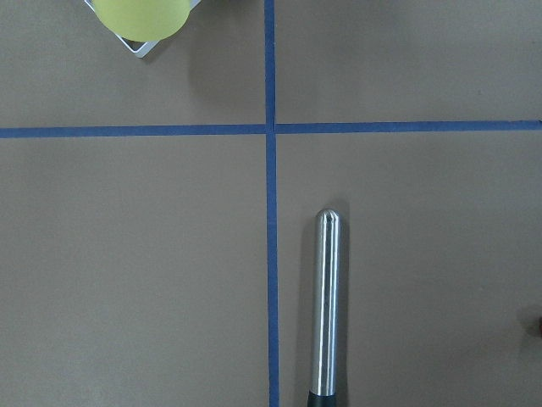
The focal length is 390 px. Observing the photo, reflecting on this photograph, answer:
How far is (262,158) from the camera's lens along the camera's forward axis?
0.387 m

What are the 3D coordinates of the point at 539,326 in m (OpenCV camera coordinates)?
(0.262, 0.118, 0.384)

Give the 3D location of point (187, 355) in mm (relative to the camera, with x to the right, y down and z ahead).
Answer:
(-83, 148, 389)

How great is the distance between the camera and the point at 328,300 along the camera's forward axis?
366mm

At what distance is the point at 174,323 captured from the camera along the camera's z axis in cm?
38.9

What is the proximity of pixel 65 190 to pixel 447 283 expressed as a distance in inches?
15.23

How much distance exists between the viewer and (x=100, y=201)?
1.277 feet

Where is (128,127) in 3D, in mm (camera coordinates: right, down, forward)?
(-141, -77, 388)

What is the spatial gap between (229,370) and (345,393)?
0.384 feet

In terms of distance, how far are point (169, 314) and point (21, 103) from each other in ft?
0.836

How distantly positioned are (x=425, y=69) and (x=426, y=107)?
3.7 centimetres

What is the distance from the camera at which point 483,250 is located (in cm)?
38.4

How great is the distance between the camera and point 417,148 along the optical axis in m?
0.384

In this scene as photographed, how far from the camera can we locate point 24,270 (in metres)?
0.391

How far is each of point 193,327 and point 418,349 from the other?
222 millimetres

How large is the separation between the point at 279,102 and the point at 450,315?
26.7 cm

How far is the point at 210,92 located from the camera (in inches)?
15.22

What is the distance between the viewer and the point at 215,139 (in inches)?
15.24
